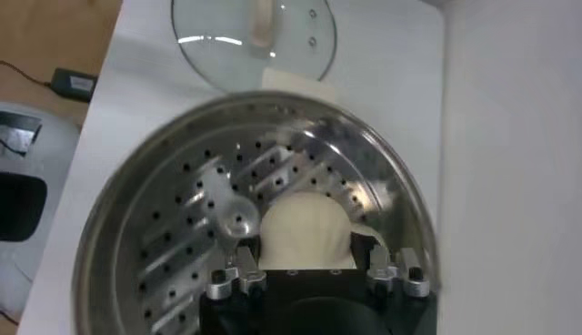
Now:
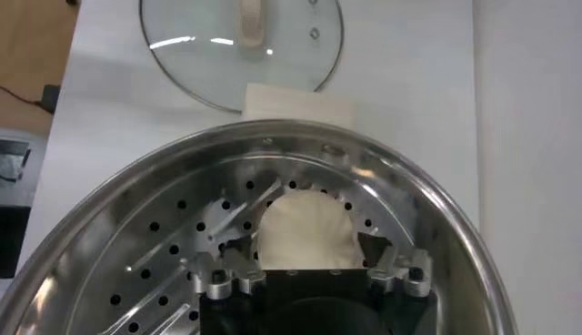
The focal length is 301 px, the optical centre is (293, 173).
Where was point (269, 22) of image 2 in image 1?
[276, 29]
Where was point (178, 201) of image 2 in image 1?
[205, 151]
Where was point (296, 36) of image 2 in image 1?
[297, 43]
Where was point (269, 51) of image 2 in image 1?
[272, 54]
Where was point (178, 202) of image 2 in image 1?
[205, 151]
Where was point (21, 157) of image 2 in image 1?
[30, 132]
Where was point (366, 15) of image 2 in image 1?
[356, 31]
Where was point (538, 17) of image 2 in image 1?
[489, 46]
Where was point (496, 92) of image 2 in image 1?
[457, 102]
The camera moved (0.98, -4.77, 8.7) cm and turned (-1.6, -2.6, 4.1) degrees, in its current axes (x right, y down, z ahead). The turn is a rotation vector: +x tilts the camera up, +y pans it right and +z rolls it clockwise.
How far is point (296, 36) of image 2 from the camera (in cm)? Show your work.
Match in image 1: (297, 43)
Lens distortion: small
With the camera's turn undone = (297, 43) rotated by (1.6, 2.6, -4.1) degrees = (301, 32)
Shift in x = 301 - 296 = 5 px, too small to triangulate
Depth: about 43.8 cm
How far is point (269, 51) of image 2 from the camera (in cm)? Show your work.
Match in image 1: (272, 54)
Lens distortion: small
With the camera's turn undone = (272, 54) rotated by (1.6, 2.6, -4.1) degrees = (277, 46)
Shift in x = 277 - 269 = 8 px, too small to triangulate
Depth: about 42.5 cm
